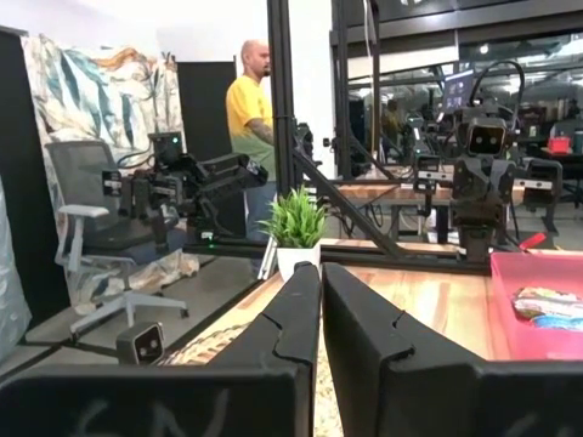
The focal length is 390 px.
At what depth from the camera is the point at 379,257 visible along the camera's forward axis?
77.5 centimetres

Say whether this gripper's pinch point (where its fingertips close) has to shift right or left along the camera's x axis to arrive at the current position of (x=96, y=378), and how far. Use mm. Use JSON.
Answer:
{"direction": "left", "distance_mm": 28}

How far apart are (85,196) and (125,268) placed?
546 mm

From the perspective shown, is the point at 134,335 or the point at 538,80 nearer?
the point at 134,335

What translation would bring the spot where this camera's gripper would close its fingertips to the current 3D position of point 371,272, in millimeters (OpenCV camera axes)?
(141, 84, 640)

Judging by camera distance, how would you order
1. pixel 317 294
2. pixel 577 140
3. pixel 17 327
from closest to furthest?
pixel 317 294 → pixel 17 327 → pixel 577 140

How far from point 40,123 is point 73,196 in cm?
48.9

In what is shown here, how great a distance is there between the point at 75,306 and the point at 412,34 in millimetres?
4630

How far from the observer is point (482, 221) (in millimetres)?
691

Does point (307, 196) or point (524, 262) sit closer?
point (524, 262)

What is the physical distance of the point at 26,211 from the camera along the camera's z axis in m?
2.209

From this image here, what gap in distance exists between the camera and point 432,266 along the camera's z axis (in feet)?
2.392

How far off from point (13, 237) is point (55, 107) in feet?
2.656

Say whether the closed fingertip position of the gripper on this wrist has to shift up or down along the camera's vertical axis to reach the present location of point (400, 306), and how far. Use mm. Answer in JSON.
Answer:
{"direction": "down", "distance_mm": 116}

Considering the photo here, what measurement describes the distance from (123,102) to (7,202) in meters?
1.018

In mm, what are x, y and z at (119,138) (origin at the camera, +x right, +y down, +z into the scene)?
(-1190, -552, 2717)

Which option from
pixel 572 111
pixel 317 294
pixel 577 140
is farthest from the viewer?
pixel 572 111

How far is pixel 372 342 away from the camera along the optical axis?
66mm

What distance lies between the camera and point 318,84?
2.851m

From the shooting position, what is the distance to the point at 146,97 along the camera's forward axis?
9.491ft

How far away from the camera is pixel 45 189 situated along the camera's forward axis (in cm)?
232.4

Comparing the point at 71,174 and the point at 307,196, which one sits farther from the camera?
the point at 71,174

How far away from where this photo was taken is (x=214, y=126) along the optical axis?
10.765 ft

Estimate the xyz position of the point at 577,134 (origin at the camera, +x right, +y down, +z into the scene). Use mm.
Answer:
(2675, -789, 3665)

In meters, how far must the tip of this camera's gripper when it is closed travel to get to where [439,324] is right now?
0.484

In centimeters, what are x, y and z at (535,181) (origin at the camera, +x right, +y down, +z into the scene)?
(34.9, -5.3, 56.3)

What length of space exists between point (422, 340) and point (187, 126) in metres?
3.385
